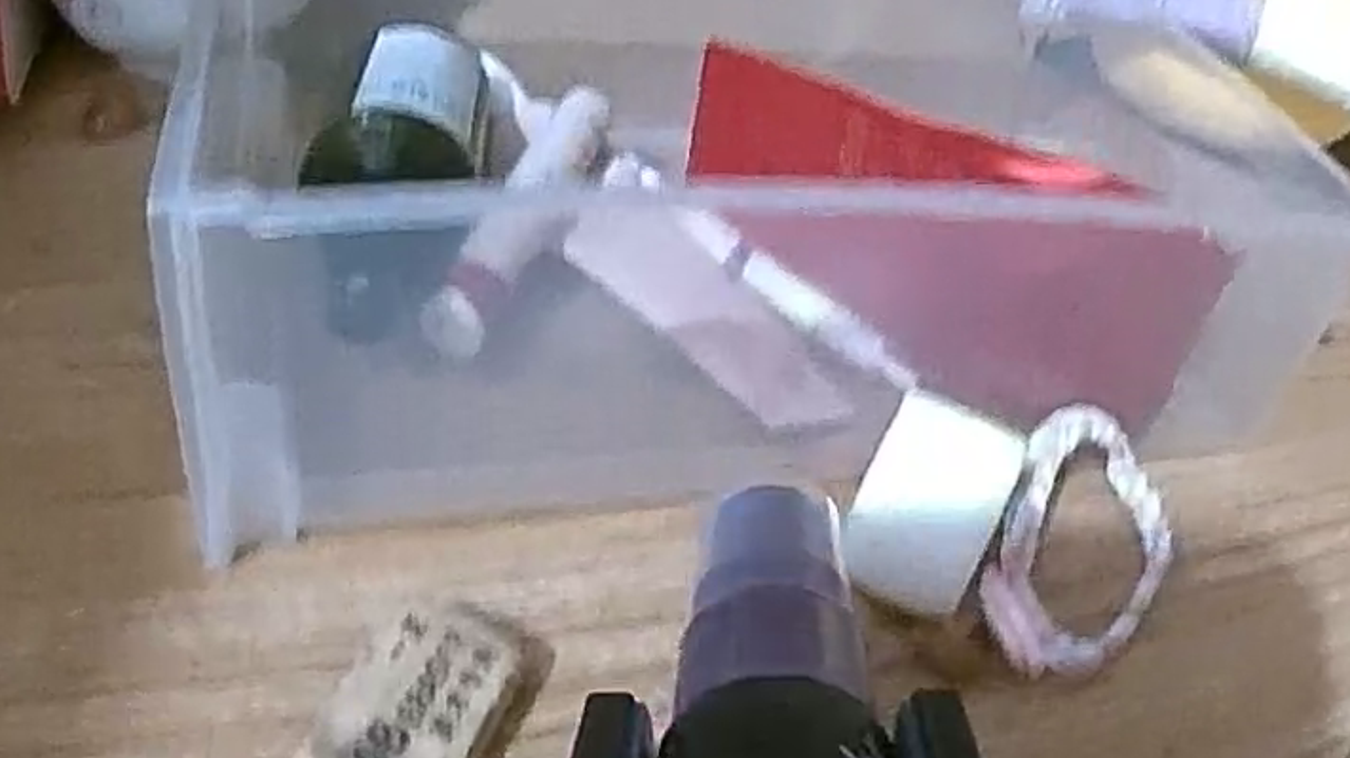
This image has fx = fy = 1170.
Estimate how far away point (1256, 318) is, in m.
0.25
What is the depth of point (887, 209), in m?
0.19
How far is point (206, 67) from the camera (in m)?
0.17
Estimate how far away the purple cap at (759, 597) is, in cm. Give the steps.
Real size ≈ 1.9 cm
Opposite edges: (691, 605), (849, 587)
Size in pixels = √((849 - 691)² + (605 - 587)²) = 159 px
Depth = focal length × real size / size in pixels = 1170 × 1.9 / 159 = 14.0 cm
